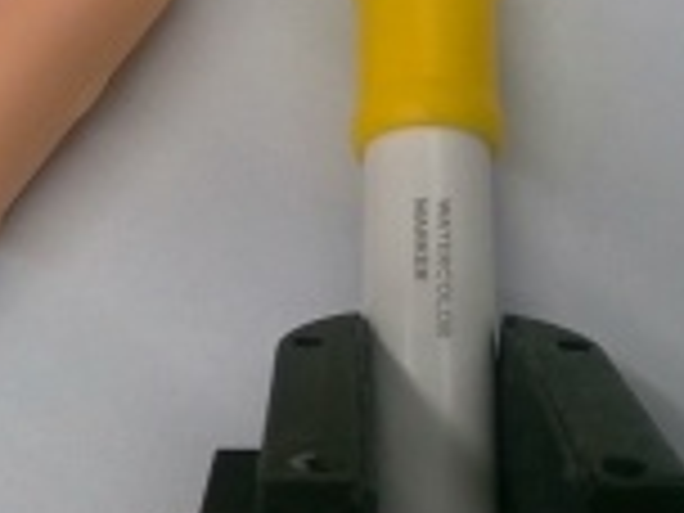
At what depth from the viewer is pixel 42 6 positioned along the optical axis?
0.368 ft

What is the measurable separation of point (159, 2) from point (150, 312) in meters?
0.04

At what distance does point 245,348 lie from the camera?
11.4 cm

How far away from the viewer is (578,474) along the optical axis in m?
0.07

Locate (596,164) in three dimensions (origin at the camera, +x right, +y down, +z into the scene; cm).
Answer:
(3.1, -1.1, 11.9)

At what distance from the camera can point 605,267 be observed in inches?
4.54

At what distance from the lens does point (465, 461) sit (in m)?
0.09

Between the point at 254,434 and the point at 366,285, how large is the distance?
0.085 feet

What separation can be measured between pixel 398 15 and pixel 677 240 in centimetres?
4.4

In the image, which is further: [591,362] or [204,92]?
[204,92]

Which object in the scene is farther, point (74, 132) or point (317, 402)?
point (74, 132)

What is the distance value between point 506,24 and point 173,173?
0.04 meters

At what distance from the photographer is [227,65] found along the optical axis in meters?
0.12

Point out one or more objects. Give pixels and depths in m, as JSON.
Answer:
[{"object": "yellow marker", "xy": [425, 123], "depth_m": 0.096}]

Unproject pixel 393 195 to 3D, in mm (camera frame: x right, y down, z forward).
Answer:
(5, -6, 96)

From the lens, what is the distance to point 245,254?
0.12 metres

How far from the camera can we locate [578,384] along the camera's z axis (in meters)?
0.08

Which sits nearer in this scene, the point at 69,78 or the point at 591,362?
the point at 591,362
